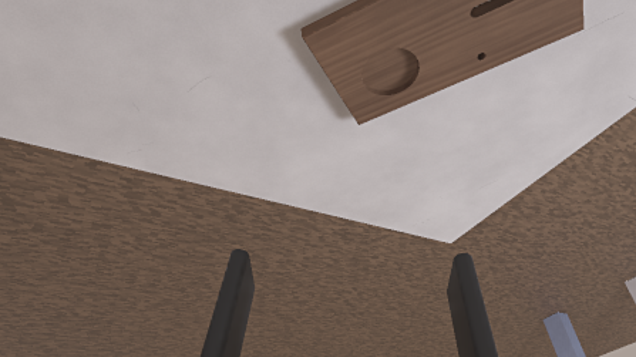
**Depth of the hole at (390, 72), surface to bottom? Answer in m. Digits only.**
0.005

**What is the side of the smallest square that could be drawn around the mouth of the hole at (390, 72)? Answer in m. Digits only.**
0.034

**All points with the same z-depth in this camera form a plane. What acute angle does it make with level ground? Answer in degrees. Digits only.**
51

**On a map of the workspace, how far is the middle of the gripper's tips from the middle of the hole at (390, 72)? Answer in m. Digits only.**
0.074

